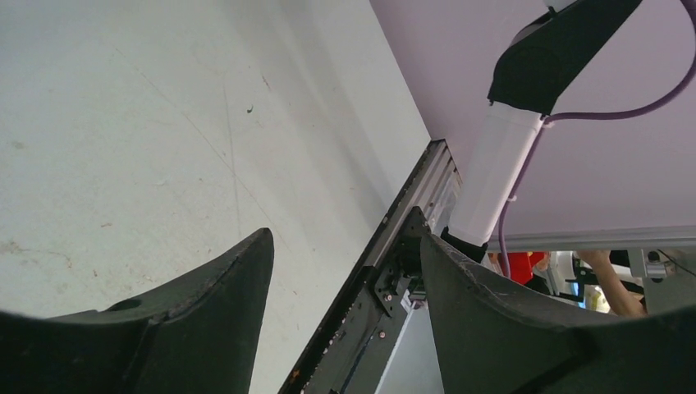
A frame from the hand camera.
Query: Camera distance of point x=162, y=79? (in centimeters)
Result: 32.4 centimeters
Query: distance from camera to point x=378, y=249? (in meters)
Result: 0.546 meters
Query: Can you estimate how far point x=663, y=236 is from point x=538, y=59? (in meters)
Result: 0.624 meters
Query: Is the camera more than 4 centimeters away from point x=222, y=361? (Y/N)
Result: Y
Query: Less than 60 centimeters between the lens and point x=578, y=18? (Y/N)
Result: Y
